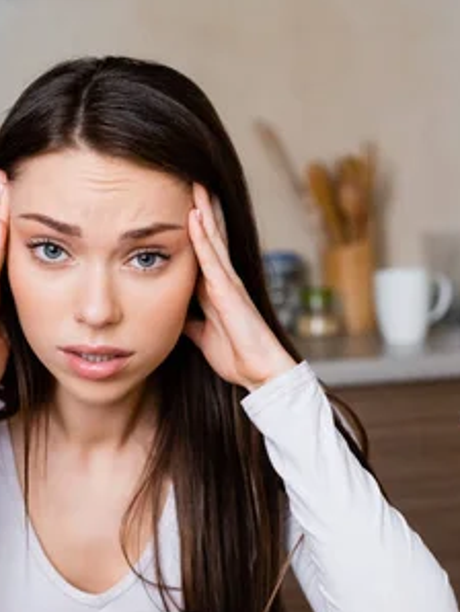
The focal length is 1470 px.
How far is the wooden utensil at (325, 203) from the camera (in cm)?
270.5
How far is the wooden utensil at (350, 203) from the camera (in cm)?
269.5
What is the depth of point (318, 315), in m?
2.643
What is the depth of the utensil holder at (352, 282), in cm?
267.8
